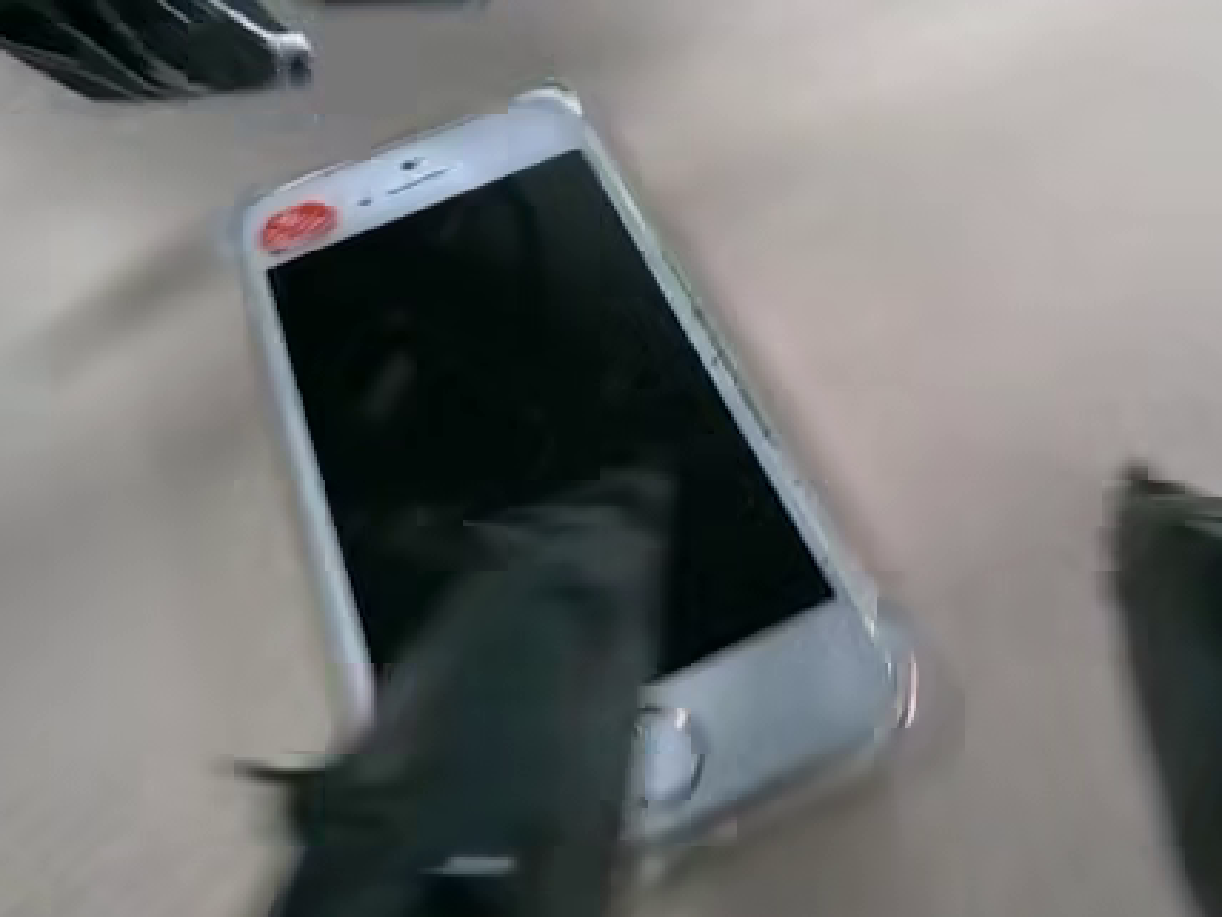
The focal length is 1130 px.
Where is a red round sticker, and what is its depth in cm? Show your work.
Pixel: (304, 221)
Edges: (259, 241), (336, 208)
Size in pixels = √((336 − 259)² + (241 − 208)²) = 84 px
Actual size ≈ 1.2 cm
Depth = focal length × actual size / size in pixels = 1130 × 1.2 / 84 = 16.1 cm
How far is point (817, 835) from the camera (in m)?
0.11
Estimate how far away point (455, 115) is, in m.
0.18
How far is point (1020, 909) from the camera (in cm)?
10.1
